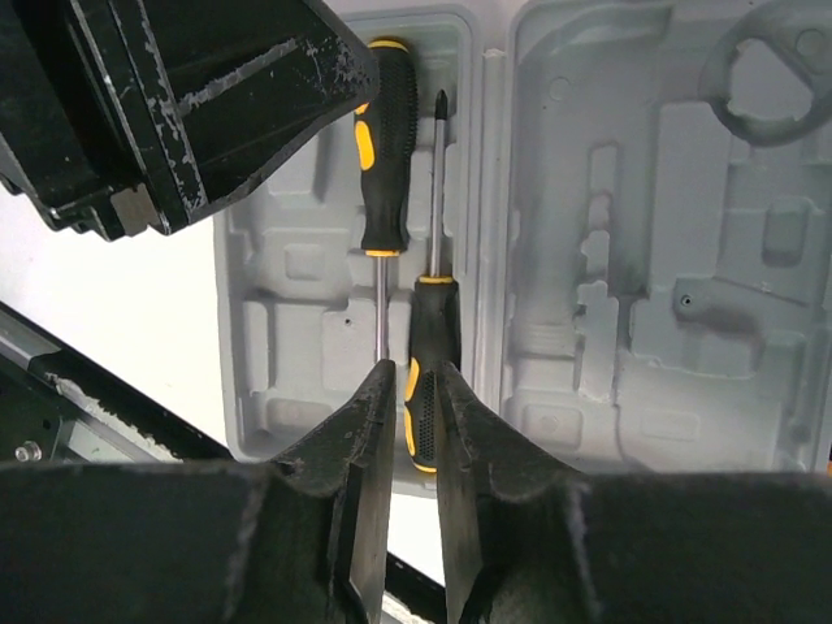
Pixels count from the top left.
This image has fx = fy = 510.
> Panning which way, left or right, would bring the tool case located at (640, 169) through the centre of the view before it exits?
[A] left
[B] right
B
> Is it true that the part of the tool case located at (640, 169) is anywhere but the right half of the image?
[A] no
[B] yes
A
